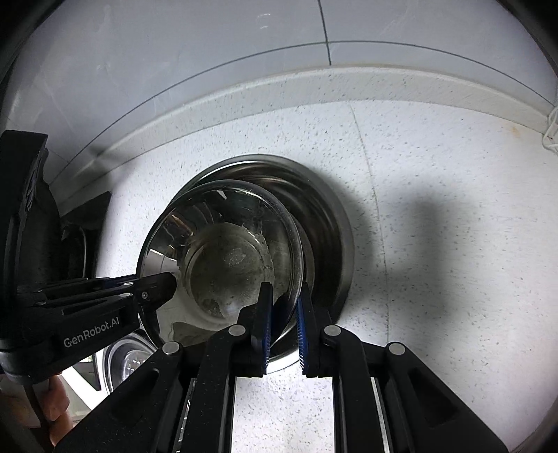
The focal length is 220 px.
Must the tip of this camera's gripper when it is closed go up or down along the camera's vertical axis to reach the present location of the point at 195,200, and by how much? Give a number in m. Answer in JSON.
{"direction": "up", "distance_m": 0.064}

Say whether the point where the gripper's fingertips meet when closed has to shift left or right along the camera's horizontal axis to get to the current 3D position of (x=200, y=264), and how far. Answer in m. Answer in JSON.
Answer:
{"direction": "left", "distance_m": 0.064}

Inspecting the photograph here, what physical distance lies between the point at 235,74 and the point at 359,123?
0.192m

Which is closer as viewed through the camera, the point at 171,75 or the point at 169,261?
the point at 169,261

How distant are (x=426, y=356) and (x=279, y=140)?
0.979 ft

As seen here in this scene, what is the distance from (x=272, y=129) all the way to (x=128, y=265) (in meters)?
0.292

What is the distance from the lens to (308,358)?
0.066 metres

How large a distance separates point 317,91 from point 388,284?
0.260 meters

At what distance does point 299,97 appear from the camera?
25.8 centimetres

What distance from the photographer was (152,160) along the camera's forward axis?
1.060 feet

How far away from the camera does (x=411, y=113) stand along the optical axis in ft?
0.747

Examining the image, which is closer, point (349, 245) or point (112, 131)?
point (349, 245)

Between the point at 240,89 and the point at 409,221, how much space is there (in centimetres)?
27.9

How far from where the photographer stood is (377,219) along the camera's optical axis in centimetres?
19.7

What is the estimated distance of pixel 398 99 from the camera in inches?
9.37

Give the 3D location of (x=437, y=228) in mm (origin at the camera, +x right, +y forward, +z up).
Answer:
(163, 178, 7)

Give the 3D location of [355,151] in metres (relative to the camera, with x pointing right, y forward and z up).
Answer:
(0.089, 0.227, 0.098)

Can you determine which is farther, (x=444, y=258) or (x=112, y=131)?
(x=112, y=131)

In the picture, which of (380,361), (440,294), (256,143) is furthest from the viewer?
(256,143)

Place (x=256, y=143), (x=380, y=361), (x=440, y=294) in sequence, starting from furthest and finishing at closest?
(x=256, y=143)
(x=440, y=294)
(x=380, y=361)

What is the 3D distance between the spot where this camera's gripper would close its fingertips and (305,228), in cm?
7.0

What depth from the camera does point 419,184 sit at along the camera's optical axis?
19.7cm

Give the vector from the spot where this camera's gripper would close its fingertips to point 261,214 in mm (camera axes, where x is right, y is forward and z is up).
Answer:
(-14, 17, 51)

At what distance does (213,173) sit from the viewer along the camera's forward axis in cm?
21.1

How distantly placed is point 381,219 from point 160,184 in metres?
0.311

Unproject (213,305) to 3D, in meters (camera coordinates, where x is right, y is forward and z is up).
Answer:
(-0.050, 0.153, -0.054)

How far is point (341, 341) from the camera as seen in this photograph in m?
0.068
